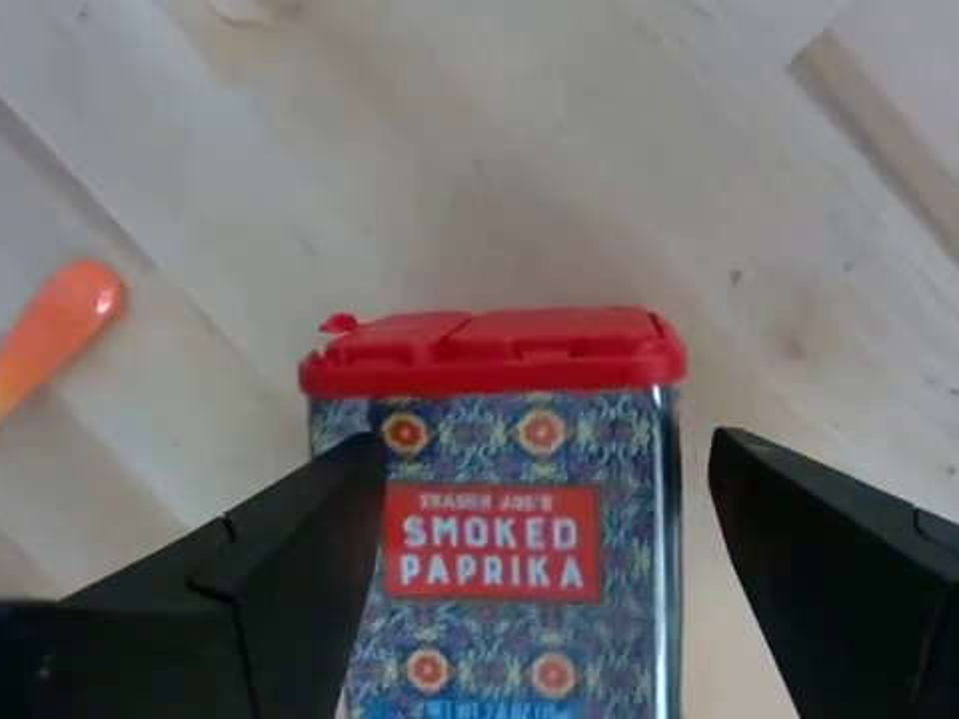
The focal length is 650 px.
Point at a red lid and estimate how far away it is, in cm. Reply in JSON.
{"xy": [590, 348], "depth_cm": 10.2}
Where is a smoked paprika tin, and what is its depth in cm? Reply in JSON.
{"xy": [514, 400], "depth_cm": 10.4}
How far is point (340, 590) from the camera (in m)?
0.084
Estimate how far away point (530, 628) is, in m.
0.110
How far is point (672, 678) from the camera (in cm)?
11.1
